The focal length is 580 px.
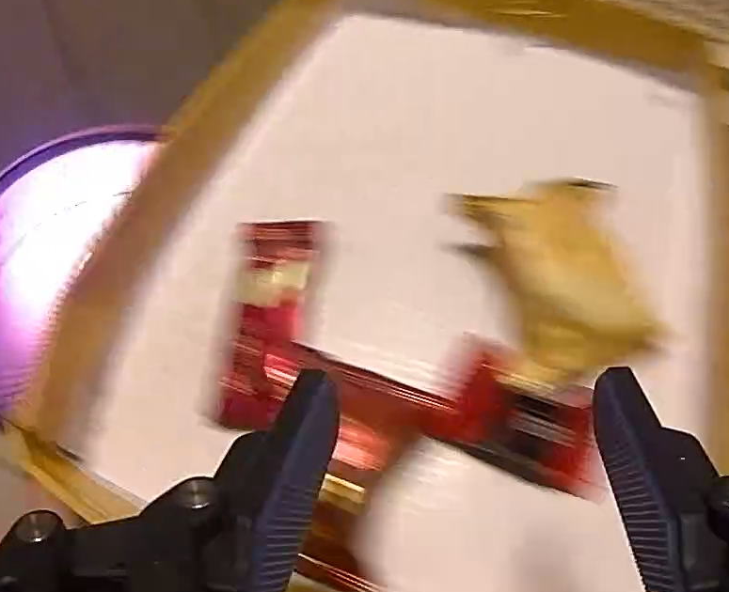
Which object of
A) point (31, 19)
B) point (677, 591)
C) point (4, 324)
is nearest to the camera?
point (677, 591)

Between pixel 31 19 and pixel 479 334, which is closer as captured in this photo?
pixel 479 334

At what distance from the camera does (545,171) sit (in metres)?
0.258

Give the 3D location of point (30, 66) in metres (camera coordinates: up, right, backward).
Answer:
(0.342, -0.557, -0.774)

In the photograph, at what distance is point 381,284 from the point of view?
0.229 metres

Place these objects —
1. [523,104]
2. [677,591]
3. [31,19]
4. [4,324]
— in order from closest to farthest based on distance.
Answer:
[677,591] < [523,104] < [4,324] < [31,19]

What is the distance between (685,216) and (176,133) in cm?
23.0

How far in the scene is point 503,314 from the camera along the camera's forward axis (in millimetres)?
220

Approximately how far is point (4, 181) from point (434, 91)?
425 millimetres

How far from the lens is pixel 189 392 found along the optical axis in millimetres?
206

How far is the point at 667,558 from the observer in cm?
6.7

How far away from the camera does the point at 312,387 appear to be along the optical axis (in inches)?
4.50

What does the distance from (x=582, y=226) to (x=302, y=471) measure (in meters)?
0.149

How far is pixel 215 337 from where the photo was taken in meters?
0.217

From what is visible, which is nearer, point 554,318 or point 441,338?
point 554,318

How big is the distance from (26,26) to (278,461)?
36.67 inches

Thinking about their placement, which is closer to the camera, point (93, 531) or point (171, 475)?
point (93, 531)

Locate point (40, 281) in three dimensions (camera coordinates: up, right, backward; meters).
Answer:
(0.005, -0.315, -0.500)

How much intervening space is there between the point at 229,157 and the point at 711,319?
221mm

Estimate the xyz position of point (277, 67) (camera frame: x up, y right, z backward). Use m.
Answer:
(0.114, -0.047, -0.278)

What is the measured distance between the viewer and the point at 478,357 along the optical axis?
0.621 feet

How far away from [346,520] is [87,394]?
103 millimetres

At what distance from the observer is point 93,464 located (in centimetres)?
19.1
